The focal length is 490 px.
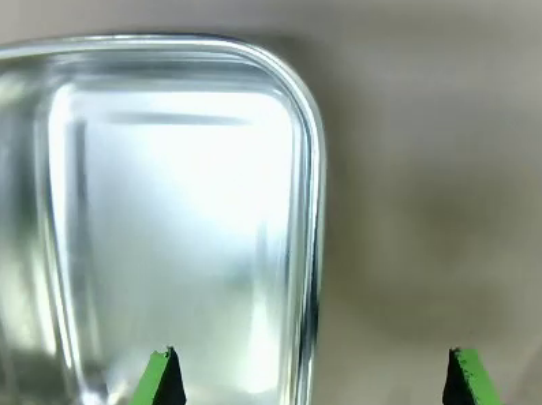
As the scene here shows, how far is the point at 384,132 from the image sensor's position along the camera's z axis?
0.168 meters

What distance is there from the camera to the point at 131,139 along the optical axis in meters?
0.183

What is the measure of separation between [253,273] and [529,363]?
120 mm

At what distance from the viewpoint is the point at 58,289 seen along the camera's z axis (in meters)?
0.200

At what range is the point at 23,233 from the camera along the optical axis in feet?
0.585

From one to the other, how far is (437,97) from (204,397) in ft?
0.514

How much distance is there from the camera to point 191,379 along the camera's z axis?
204 mm

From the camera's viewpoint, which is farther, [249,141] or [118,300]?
[118,300]

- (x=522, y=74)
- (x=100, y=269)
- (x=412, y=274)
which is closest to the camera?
(x=522, y=74)

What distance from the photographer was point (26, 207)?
17.9 cm

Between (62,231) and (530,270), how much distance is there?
0.190 m

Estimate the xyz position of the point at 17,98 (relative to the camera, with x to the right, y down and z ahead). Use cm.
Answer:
(-9.6, -3.9, 16.7)

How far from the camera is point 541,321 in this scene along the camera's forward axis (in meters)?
0.172

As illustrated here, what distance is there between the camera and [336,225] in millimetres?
178

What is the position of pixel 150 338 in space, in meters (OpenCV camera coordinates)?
(-0.052, 0.059, 0.204)

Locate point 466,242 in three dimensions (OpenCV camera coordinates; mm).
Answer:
(72, 14, 171)

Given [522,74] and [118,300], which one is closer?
[522,74]

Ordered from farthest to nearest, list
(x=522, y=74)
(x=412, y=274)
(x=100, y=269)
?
(x=100, y=269)
(x=412, y=274)
(x=522, y=74)

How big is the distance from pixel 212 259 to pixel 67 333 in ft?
0.266

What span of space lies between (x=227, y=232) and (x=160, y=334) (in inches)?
2.25

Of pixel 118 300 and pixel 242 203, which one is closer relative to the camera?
pixel 242 203

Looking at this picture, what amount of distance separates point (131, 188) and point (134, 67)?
4.7 cm

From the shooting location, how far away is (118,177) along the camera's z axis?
0.616 feet
